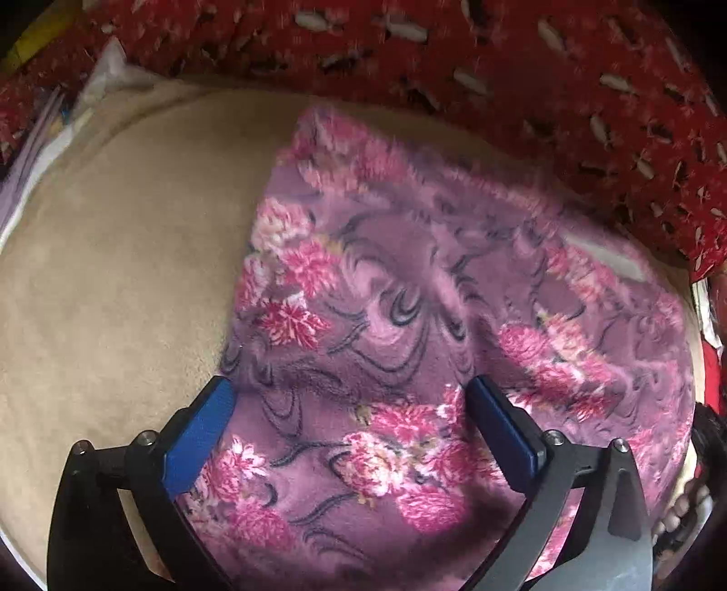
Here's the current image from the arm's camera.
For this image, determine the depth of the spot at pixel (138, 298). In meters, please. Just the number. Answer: 0.106
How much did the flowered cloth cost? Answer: Can't tell from the photo.
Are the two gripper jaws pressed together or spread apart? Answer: The gripper jaws are spread apart.
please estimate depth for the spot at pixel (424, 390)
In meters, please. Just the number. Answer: 0.103
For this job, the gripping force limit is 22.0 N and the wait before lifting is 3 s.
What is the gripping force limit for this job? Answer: The gripping force limit is 22.0 N.
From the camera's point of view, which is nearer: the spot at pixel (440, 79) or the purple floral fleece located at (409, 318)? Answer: purple floral fleece located at (409, 318)
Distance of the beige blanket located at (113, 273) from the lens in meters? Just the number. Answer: 0.107
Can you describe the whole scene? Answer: A gripper with blue-tipped jaws reaches over a cloth with pink flowers and dark swirls. The cloth lies on a plain beige surface, and a red fabric with a small repeated pattern runs along the top.
